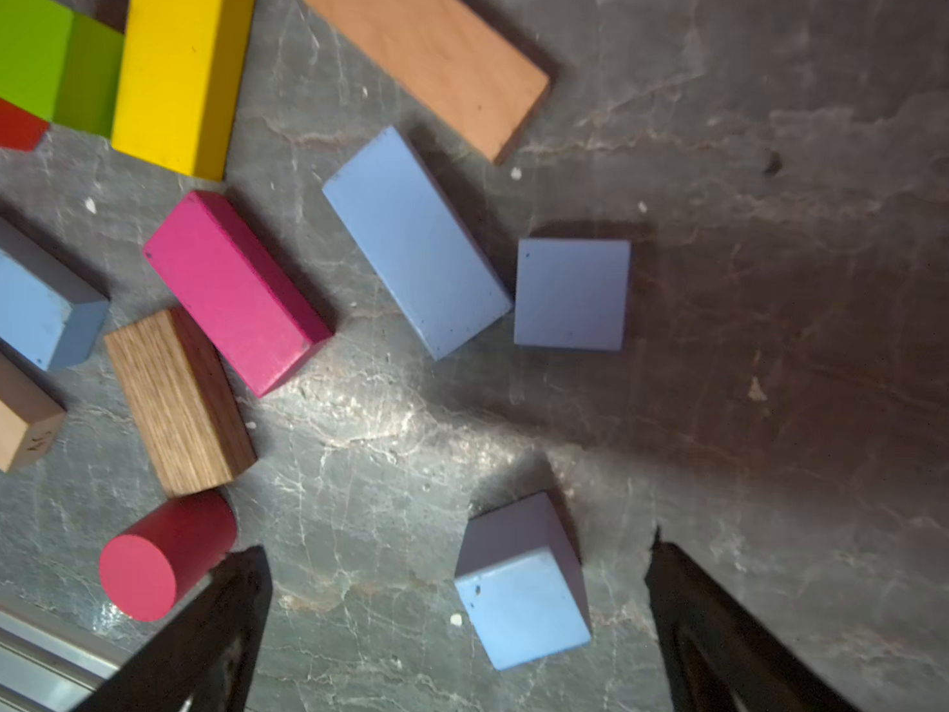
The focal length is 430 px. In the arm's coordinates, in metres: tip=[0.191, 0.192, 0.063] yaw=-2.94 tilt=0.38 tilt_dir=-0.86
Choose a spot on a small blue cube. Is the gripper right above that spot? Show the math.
Small blue cube: pixel (524, 593)
Where the gripper would land: (487, 465)
Gap right in the picture ~ 0.014 m
Gap up in the picture ~ -0.021 m
Picture right, in the arm's axes = (cos(yaw), sin(yaw)) = (cos(-2.94), sin(-2.94)) = (-0.980, -0.200)
Picture up, in the arm's axes = (-sin(yaw), cos(yaw)) = (0.200, -0.980)
Move = gap right * picture right + gap up * picture up = 0.014 * (-0.980, -0.200) + (-0.021) * (0.200, -0.980) = (-0.018, 0.018) m
Goal = tip + move = (0.191, 0.192) + (-0.018, 0.018) = (0.173, 0.210) m
Length of the move = sqrt((-0.018)**2 + 0.018**2) = 0.025 m
Lined up (within 0.02 m)? 0.025 >= 0.02, so no
